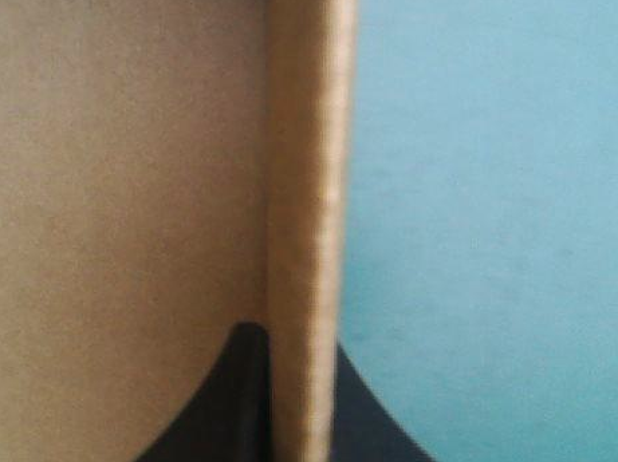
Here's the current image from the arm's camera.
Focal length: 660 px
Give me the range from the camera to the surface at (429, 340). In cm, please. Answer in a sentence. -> From the lens, the surface at (429, 340) is about 20.6 cm away.
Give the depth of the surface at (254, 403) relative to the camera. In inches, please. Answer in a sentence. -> Relative to the camera, the surface at (254, 403) sits at a depth of 3.6 in.
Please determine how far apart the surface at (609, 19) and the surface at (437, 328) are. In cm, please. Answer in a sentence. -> Going straight from the surface at (609, 19) to the surface at (437, 328) covers 10.7 cm.
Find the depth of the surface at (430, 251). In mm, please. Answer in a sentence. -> In this image, the depth of the surface at (430, 251) is roughly 203 mm.
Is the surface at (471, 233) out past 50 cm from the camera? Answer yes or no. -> no
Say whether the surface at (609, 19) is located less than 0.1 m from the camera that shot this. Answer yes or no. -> no
